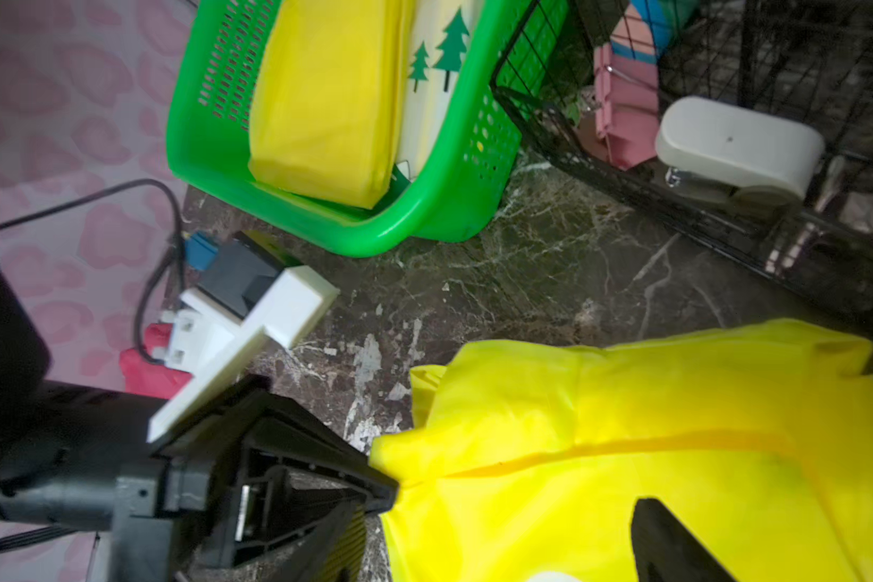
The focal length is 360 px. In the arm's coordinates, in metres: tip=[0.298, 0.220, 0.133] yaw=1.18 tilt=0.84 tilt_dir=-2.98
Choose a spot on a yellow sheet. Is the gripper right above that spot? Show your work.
Yellow sheet: pixel (795, 455)
Where the gripper would land: (583, 475)
Error right in the picture ≈ 0.080 m
Error up in the picture ≈ 0.013 m
Picture right, in the arm's axes = (cos(yaw), sin(yaw)) = (cos(1.18), sin(1.18)) = (0.381, 0.925)
Picture up, in the arm's axes = (-sin(yaw), cos(yaw)) = (-0.925, 0.381)
Move = error right × picture right + error up × picture up = 0.080 × (0.381, 0.925) + 0.013 × (-0.925, 0.381) = (0.018, 0.079) m
New position = tip + move = (0.298, 0.220) + (0.018, 0.079) = (0.316, 0.299) m
Distance to move = √(0.018² + 0.079²) = 0.081 m
Lined up (within 0.02 m)? 0.081 ≥ 0.02, so no
